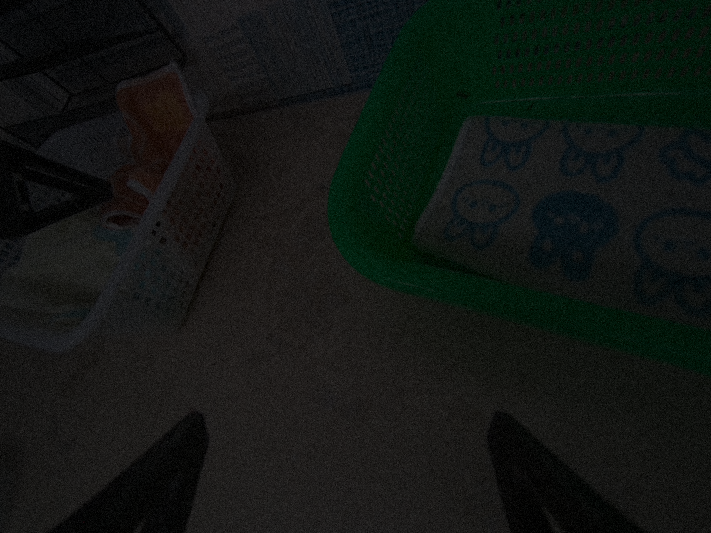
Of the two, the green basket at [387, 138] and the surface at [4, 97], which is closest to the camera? The green basket at [387, 138]
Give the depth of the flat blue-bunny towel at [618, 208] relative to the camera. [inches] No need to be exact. 8 in
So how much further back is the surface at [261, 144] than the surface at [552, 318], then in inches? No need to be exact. 12 in
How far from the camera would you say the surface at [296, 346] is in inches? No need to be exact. 11 in
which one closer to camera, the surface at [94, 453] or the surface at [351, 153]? The surface at [351, 153]
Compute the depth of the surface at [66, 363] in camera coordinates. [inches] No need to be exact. 15 in
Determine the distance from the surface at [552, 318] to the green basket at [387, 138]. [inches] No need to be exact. 6 in
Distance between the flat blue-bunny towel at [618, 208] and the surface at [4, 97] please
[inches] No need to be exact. 37 in
